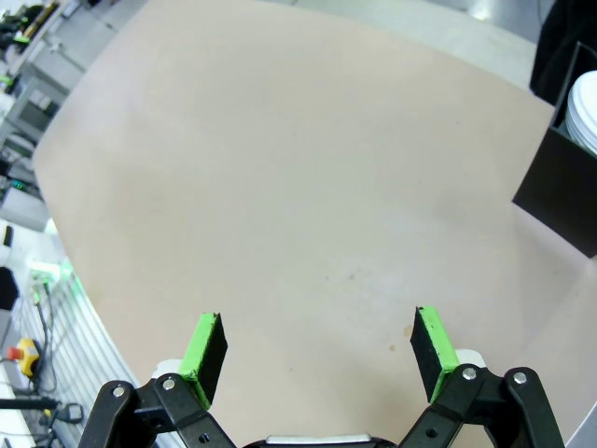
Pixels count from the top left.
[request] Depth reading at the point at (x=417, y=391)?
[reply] Roughly 28.9 centimetres
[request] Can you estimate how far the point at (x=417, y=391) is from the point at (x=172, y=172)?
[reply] Roughly 43.3 centimetres
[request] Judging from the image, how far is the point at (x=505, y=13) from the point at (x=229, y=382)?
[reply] Roughly 200.2 centimetres
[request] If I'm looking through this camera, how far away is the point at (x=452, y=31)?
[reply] Roughly 137.1 centimetres
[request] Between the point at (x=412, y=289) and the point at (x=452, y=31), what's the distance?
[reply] Roughly 163.7 centimetres
